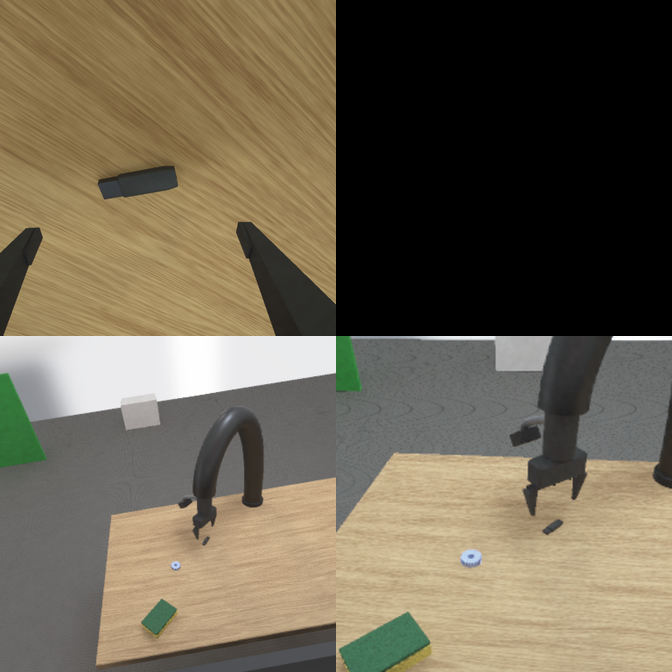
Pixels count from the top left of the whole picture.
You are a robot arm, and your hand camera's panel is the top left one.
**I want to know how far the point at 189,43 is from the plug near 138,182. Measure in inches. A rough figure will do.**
It comes to 3 in.

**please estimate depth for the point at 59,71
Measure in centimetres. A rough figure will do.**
It's about 12 cm away.

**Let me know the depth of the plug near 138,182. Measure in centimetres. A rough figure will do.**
Approximately 15 cm.

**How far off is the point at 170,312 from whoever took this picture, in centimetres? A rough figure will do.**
Maybe 23 cm.

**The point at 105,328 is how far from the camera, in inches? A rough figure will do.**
Depth: 10 in.

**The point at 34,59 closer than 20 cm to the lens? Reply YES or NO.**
YES

